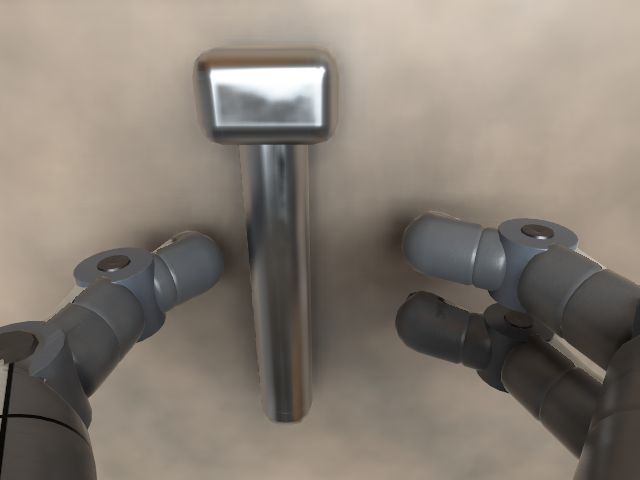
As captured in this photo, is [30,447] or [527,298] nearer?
[30,447]

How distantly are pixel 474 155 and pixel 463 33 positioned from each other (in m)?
0.032

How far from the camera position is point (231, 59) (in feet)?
0.311

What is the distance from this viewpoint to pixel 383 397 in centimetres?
16.5

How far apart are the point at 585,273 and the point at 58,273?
0.149 meters

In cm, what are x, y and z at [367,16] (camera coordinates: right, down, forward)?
(1.2, -5.6, 10.9)

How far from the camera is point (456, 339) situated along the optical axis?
107mm

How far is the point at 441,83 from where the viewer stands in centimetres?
11.6

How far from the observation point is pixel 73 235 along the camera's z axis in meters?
0.137

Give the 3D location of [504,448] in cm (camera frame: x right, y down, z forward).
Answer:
(7.5, 8.4, 17.6)

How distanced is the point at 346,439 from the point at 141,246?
110 mm

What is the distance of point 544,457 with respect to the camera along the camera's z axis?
0.585 ft

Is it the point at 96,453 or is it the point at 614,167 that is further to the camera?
the point at 96,453

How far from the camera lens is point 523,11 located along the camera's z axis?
4.25 inches

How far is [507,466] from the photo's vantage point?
18.1cm

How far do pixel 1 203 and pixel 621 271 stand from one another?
0.195 m

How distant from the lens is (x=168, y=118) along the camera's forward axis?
12.1cm

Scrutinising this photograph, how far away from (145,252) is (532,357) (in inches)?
3.76

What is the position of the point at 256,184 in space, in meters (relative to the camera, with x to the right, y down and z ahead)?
(-0.016, -0.014, 0.111)

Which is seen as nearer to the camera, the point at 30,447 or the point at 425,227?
the point at 30,447

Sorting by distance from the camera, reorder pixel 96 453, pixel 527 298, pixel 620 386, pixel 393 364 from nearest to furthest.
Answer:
pixel 620 386
pixel 527 298
pixel 393 364
pixel 96 453

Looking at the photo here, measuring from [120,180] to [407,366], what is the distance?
114 millimetres

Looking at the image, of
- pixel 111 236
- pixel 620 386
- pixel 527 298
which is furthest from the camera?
pixel 111 236
